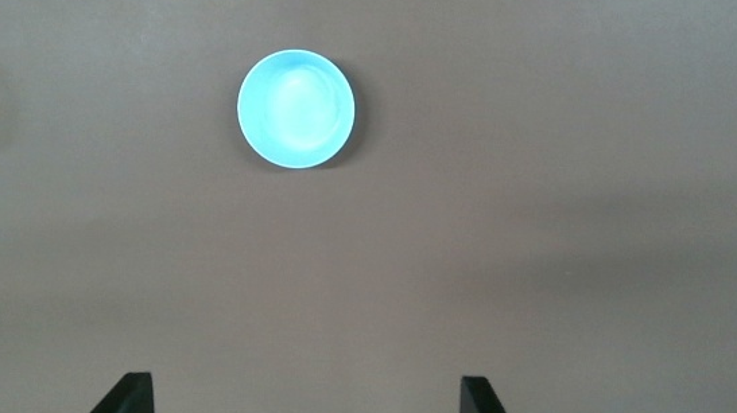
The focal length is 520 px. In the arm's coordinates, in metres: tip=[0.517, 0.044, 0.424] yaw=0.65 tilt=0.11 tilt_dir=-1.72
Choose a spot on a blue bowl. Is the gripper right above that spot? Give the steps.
Blue bowl: pixel (297, 104)
Going straight down, the gripper lands at: (362, 178)
Error right in the picture ≈ -0.070 m
Error up in the picture ≈ 0.082 m
Picture right, in the arm's axes = (cos(yaw), sin(yaw)) = (cos(0.65), sin(0.65)) = (0.796, 0.605)
Picture up, in the arm's axes = (-sin(yaw), cos(yaw)) = (-0.605, 0.796)
Move = error right × picture right + error up × picture up = -0.070 × (0.796, 0.605) + 0.082 × (-0.605, 0.796) = (-0.105, 0.023) m
Target = tip + move = (0.517, 0.044) + (-0.105, 0.023) = (0.412, 0.067) m
Length of the move = √((-0.105)² + 0.023²) = 0.107 m
Lined up (within 0.02 m)? 0.107 ≥ 0.02, so no
